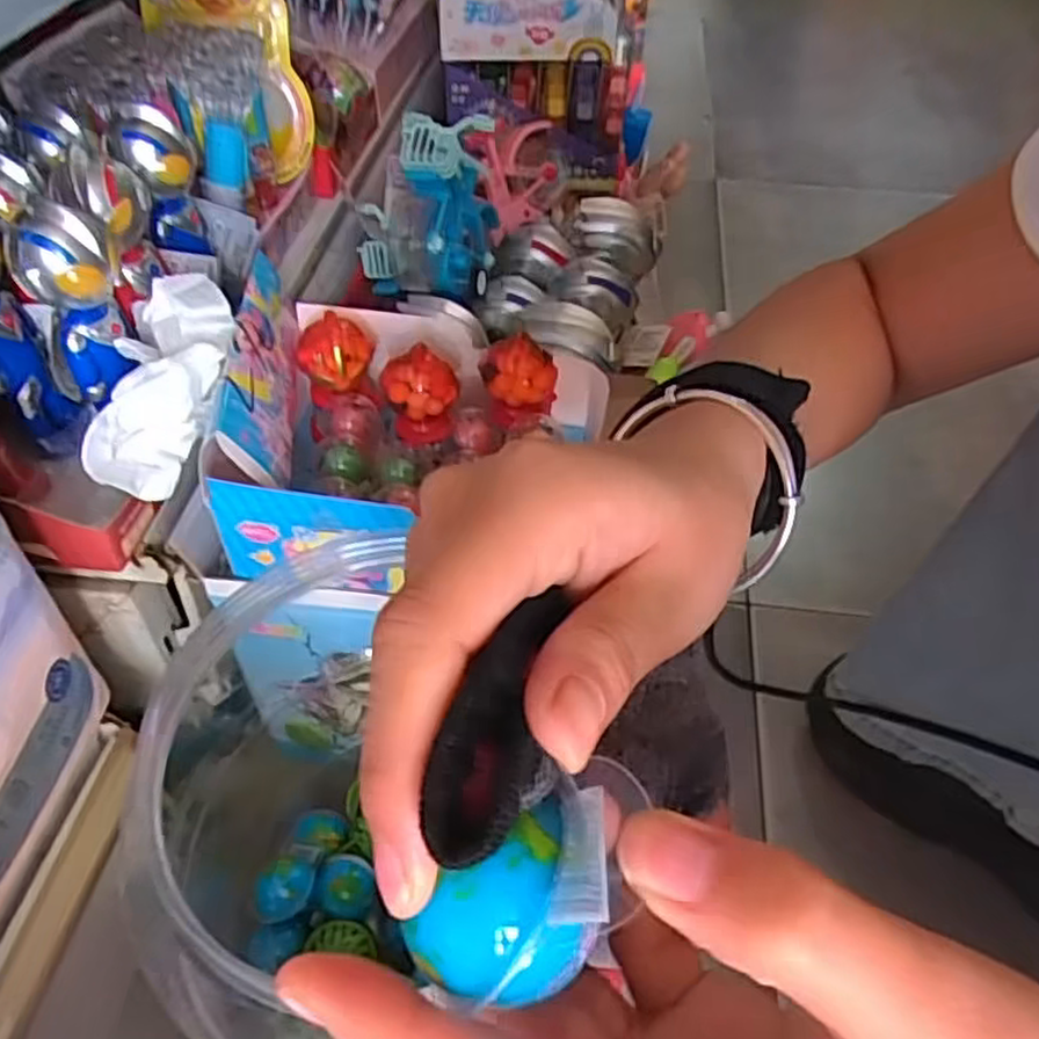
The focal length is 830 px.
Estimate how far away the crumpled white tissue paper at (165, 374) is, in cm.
41.6
